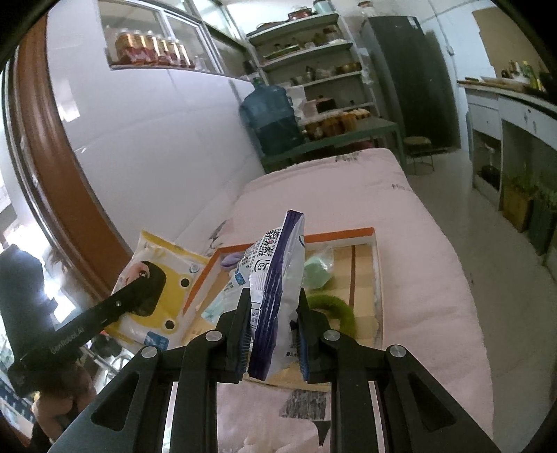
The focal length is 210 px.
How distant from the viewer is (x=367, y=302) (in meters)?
0.24

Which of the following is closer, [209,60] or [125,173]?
[125,173]

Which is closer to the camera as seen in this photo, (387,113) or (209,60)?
(209,60)

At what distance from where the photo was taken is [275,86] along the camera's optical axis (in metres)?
0.97

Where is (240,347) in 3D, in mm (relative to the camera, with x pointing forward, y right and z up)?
(74, -13, -42)

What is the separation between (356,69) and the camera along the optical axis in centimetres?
148.6

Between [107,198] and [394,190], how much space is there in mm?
600

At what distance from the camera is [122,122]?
13.66 inches

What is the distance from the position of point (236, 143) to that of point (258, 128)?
0.29 metres

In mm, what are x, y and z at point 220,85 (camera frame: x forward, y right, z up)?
(862, -273, 775)

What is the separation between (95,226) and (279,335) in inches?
15.21

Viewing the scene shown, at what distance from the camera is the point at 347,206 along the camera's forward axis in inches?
17.18

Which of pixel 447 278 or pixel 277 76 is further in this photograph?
pixel 277 76

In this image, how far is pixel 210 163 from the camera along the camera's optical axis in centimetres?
69.2

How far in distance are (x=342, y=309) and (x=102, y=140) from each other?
51.9 centimetres

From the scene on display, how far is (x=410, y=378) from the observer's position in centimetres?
5.0

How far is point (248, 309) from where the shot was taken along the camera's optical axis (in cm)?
9.3
